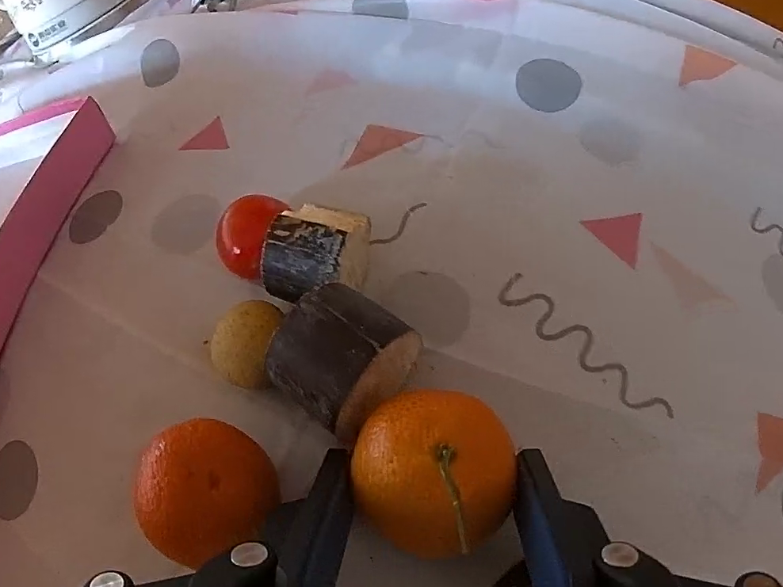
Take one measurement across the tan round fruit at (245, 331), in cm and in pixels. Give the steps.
Physical span: about 2.5 cm
Endpoints: (233, 385), (253, 300)
Span in pixels = sqrt((253 - 233)^2 + (385 - 300)^2) = 87 px
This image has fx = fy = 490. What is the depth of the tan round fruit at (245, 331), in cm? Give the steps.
Distance = focal length * physical span / span in pixels = 490 * 2.5 / 87 = 14.1 cm
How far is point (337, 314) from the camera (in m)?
0.12
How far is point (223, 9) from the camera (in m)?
0.26
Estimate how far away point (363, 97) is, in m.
0.21
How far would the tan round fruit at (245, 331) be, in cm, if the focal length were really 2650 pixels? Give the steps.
Distance = focal length * physical span / span in pixels = 2650 * 2.5 / 87 = 76.1 cm
